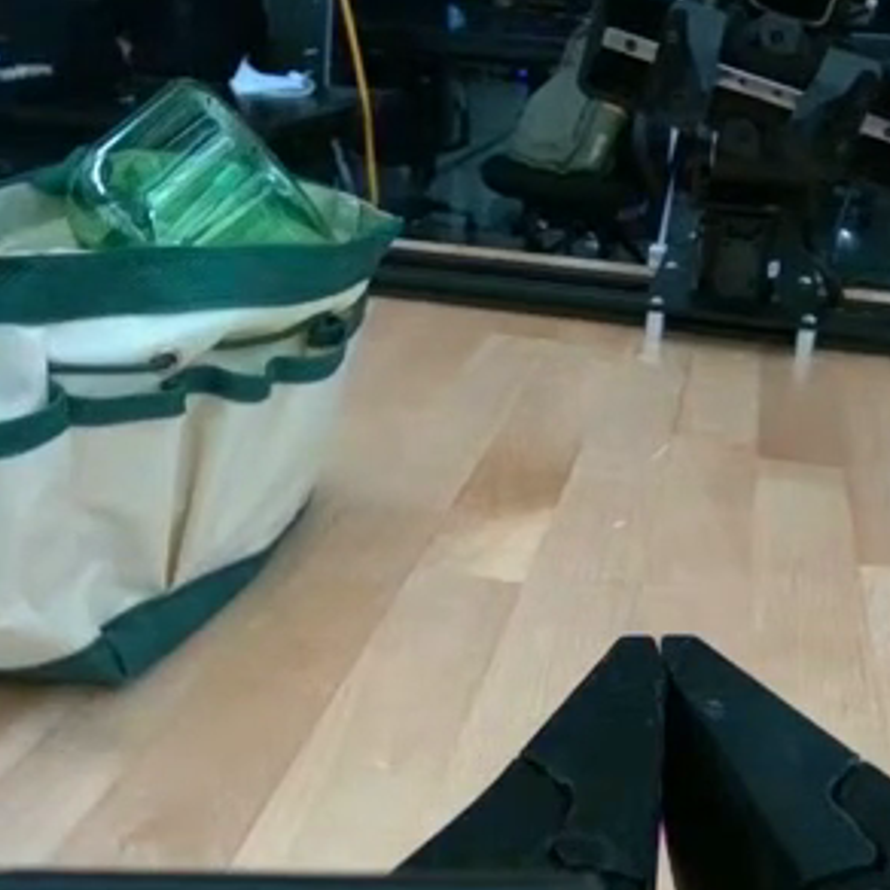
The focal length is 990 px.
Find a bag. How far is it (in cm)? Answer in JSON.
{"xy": [35, 409], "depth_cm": 28.0}
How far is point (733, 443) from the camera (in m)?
0.546
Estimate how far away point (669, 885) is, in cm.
25.7
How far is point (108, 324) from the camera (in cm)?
28.8
